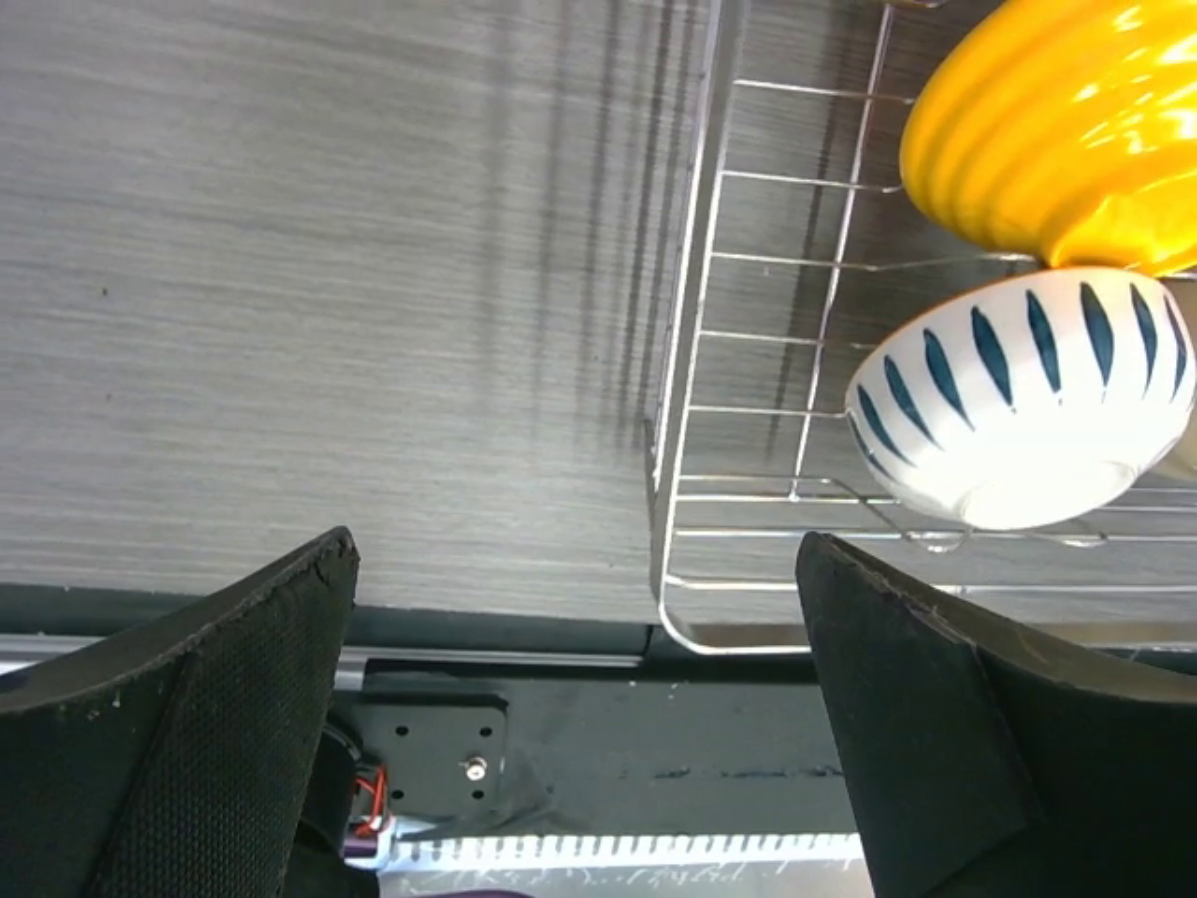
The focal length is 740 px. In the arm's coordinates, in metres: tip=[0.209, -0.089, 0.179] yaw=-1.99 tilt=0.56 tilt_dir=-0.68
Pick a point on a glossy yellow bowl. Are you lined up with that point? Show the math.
Glossy yellow bowl: at (1050, 141)
Spot straight below the gripper: (522, 364)
Gap right in the image ≈ 0.137 m
Gap up in the image ≈ 0.083 m
Image right, in the arm's axes = (cos(yaw), sin(yaw)) = (cos(-1.99), sin(-1.99)) = (-0.407, -0.913)
Image up, in the arm's axes = (-sin(yaw), cos(yaw)) = (0.913, -0.407)
Move = gap right · image right + gap up · image up = 0.137 · (-0.407, -0.913) + 0.083 · (0.913, -0.407) = (0.020, -0.159) m
Goal = tip + move = (0.209, -0.089) + (0.020, -0.159) = (0.229, -0.248) m
Length of the move = √(0.020² + (-0.159)²) = 0.160 m
Lined up (within 0.02 m)? 0.160 ≥ 0.02, so no
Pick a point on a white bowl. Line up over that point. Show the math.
White bowl: at (1020, 403)
Spot straight below the gripper: (522, 364)
Gap right in the image ≈ 0.141 m
Gap up in the image ≈ 0.009 m, ignoring height (the point only appears below the landing spot because of the viewpoint)
Image right, in the arm's axes = (cos(yaw), sin(yaw)) = (cos(-1.99), sin(-1.99)) = (-0.407, -0.913)
Image up, in the arm's axes = (-sin(yaw), cos(yaw)) = (0.913, -0.407)
Move = gap right · image right + gap up · image up = 0.141 · (-0.407, -0.913) + 0.009 · (0.913, -0.407) = (-0.049, -0.132) m
Goal = tip + move = (0.209, -0.089) + (-0.049, -0.132) = (0.160, -0.221) m
Length of the move = √((-0.049)² + (-0.132)²) = 0.141 m
Lined up before the move (within 0.02 m)? 0.141 ≥ 0.02, so no
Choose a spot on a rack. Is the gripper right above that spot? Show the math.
Rack: at (730, 519)
Spot straight below the gripper: (522, 364)
Gap right in the image ≈ 0.096 m
Gap up in the image ≈ -0.077 m
Image right, in the arm's axes = (cos(yaw), sin(yaw)) = (cos(-1.99), sin(-1.99)) = (-0.407, -0.913)
Image up, in the arm's axes = (-sin(yaw), cos(yaw)) = (0.913, -0.407)
Move = gap right · image right + gap up · image up = 0.096 · (-0.407, -0.913) + (-0.077) · (0.913, -0.407) = (-0.109, -0.056) m
Goal = tip + move = (0.209, -0.089) + (-0.109, -0.056) = (0.100, -0.145) m
Length of the move = √((-0.109)² + (-0.056)²) = 0.123 m
Lined up (within 0.02 m)? 0.123 ≥ 0.02, so no
